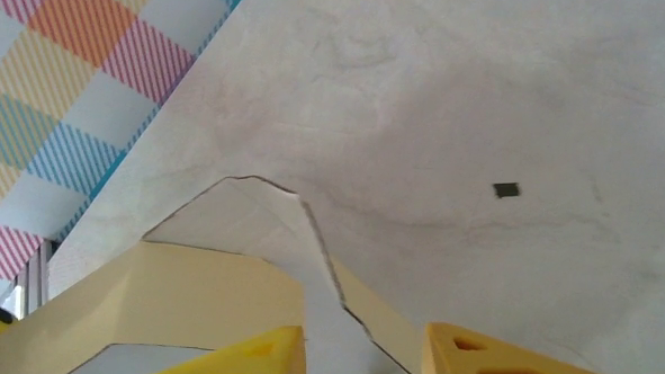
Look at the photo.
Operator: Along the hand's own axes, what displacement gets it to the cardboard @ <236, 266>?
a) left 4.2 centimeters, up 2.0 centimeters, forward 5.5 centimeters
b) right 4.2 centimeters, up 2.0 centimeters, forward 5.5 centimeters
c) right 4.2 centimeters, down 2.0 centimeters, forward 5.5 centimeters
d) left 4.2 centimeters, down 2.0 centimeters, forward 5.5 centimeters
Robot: d)
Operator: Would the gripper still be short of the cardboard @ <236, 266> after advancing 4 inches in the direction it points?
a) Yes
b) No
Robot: b)
